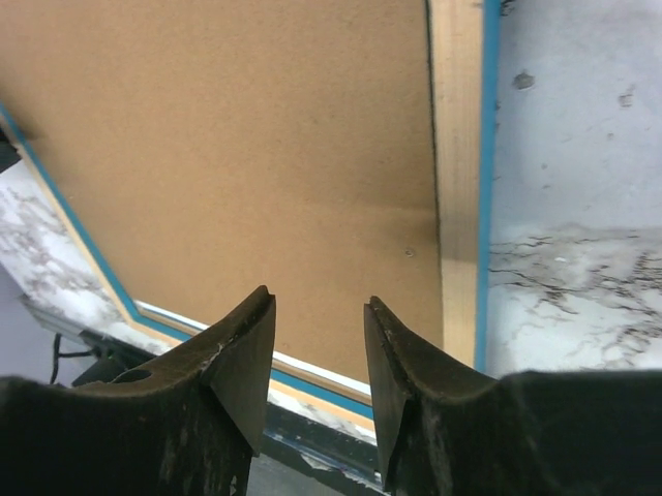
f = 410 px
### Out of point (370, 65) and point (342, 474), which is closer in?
point (370, 65)

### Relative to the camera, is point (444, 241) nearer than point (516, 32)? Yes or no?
No

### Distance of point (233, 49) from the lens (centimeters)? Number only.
16.1

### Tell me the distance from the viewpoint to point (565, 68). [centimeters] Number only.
11.9

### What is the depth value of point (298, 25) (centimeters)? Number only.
14.2

